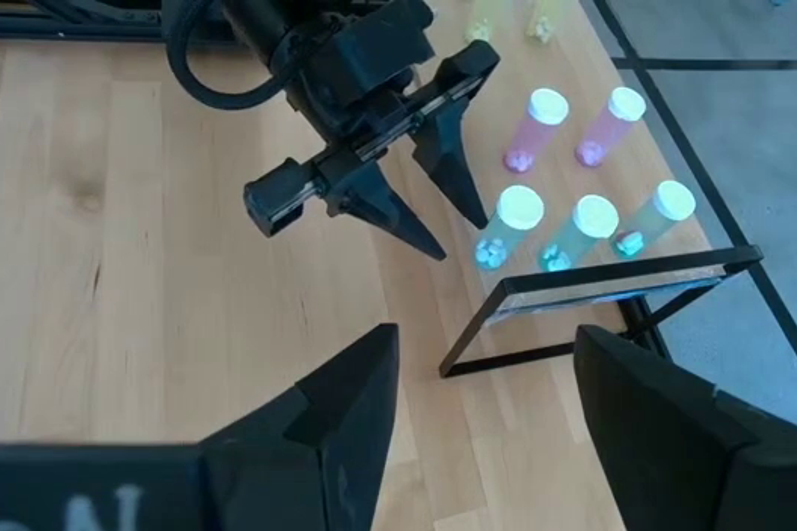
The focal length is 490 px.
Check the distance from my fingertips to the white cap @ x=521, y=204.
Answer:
185 mm
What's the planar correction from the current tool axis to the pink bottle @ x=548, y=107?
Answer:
62 mm to the right, 41 mm up
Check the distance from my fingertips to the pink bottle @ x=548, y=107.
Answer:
256 mm
